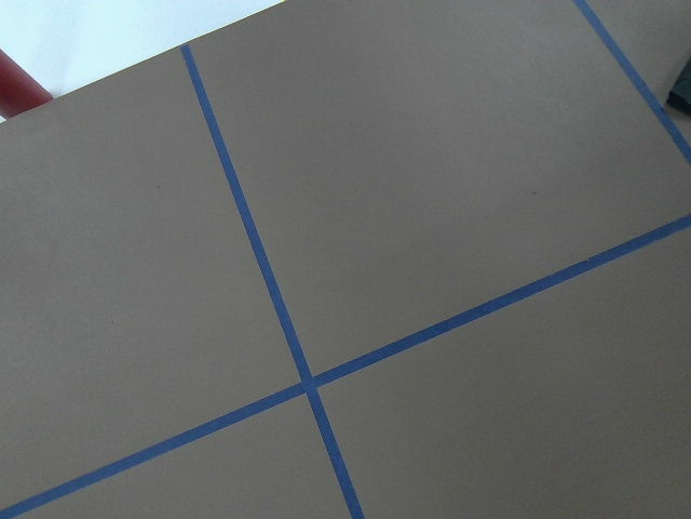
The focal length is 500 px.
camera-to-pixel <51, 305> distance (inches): 19.5
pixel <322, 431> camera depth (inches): 17.0
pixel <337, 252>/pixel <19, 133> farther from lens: pixel <19, 133>
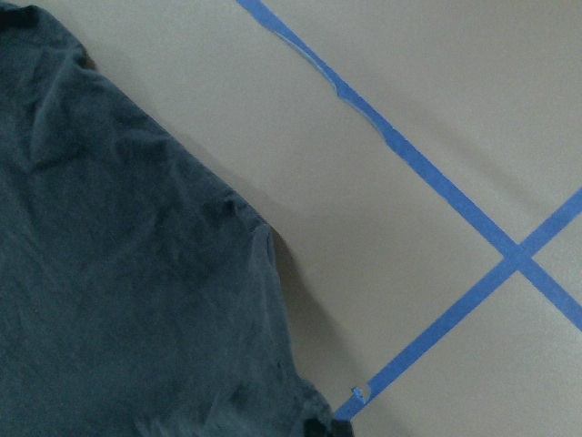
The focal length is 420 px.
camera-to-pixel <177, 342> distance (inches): 11.1
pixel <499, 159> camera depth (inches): 9.5
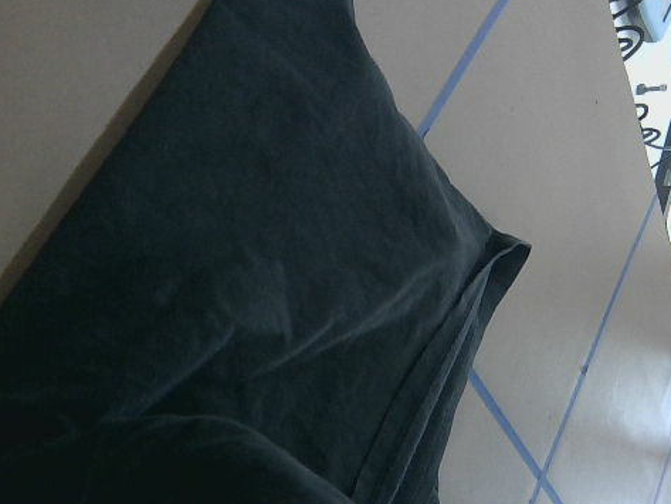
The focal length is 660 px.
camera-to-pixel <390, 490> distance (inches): 17.3
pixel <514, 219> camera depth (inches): 21.6
